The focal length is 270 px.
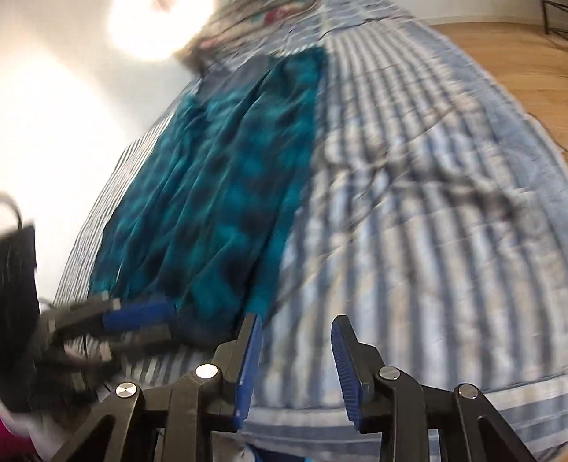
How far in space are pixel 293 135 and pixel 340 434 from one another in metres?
0.296

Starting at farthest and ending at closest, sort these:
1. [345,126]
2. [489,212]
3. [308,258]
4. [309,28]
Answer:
1. [309,28]
2. [345,126]
3. [308,258]
4. [489,212]

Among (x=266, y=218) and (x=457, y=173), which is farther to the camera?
(x=266, y=218)

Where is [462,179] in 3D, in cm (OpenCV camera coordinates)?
(14.2, -4.3, 18.0)

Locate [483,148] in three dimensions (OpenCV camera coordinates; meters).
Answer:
(0.175, -0.077, 0.183)

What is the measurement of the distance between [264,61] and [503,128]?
0.519 metres

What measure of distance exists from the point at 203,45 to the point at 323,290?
4.466 feet

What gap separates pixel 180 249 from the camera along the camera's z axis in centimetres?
27.8

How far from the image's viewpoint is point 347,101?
30.8cm

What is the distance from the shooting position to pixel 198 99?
0.617m

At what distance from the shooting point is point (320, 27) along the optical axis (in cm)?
67.4

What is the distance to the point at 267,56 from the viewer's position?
1.798ft

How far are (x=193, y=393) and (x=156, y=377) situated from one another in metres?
0.232

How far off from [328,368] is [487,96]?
1.045ft

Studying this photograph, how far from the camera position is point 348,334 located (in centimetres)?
9.3

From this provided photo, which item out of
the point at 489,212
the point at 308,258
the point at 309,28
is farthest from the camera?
the point at 309,28

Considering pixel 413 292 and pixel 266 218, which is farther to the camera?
pixel 266 218

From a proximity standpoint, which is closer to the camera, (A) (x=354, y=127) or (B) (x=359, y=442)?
(B) (x=359, y=442)

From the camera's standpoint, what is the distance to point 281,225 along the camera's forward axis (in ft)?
0.837

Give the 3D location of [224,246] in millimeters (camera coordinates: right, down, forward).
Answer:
(-53, 14, 238)

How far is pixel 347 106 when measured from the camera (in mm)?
301

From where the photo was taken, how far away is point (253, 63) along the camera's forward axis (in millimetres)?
558

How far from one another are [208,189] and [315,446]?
27.5 centimetres
